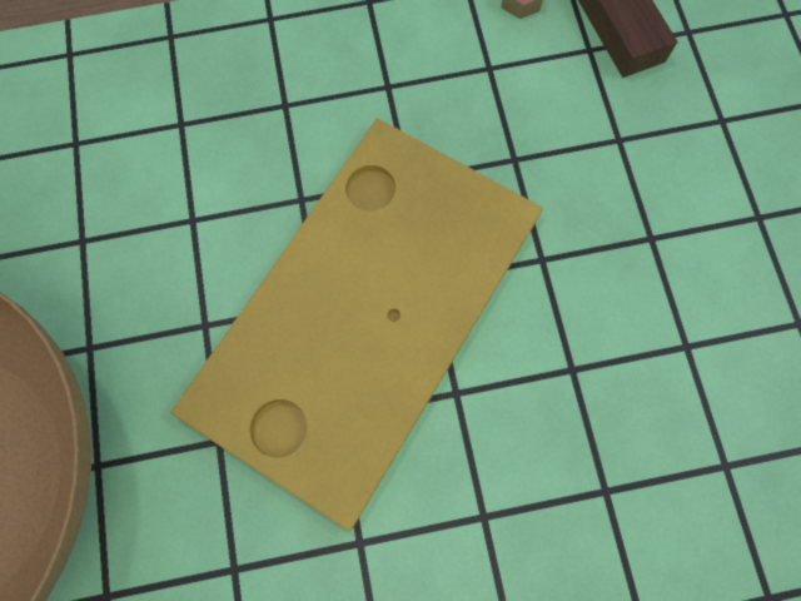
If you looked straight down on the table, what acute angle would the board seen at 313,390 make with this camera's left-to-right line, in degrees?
58°.
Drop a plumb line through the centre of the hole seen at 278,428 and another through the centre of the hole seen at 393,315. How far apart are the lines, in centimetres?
6 cm.
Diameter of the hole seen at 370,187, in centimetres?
2 cm.
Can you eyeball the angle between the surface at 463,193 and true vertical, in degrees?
90°.
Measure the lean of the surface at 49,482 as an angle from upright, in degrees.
90°.
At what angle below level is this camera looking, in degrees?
74°.
